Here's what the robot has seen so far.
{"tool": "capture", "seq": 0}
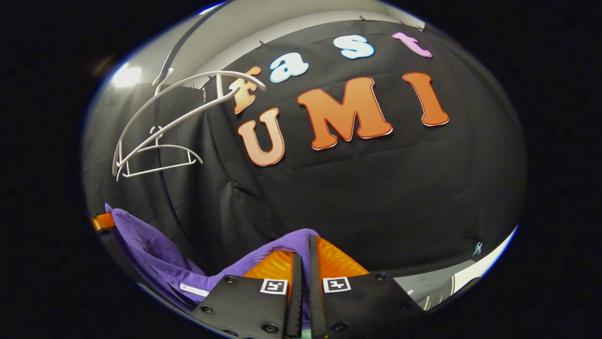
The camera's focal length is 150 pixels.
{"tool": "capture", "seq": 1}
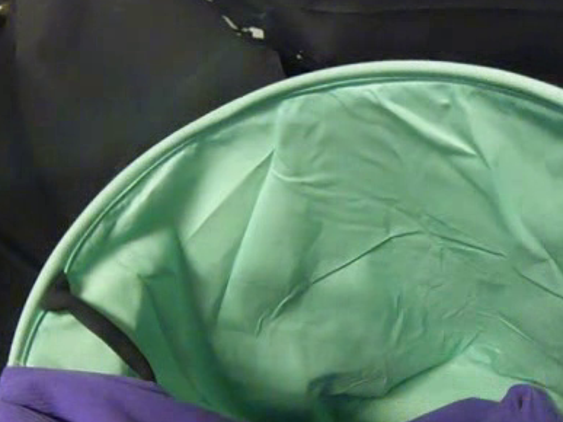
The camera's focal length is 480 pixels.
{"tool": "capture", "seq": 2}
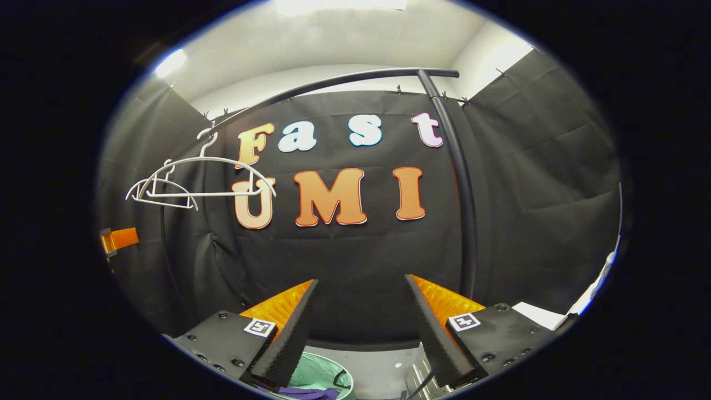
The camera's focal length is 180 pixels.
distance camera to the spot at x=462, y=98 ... 36.9 inches
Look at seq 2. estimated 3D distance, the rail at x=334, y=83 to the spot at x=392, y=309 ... 45.6 inches
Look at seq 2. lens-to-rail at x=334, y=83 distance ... 9.8 inches
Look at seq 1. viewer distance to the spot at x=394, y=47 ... 31.8 inches
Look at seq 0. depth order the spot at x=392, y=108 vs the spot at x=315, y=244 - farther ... the spot at x=392, y=108
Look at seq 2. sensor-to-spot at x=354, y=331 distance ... 33.6 inches
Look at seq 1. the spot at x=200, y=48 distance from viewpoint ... 33.4 inches
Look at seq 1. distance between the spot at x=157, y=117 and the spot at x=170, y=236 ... 25.5 inches
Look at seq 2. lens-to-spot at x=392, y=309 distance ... 34.0 inches
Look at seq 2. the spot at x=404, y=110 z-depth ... 37.9 inches
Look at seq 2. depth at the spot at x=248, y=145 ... 36.5 inches
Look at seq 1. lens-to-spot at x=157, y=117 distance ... 34.9 inches
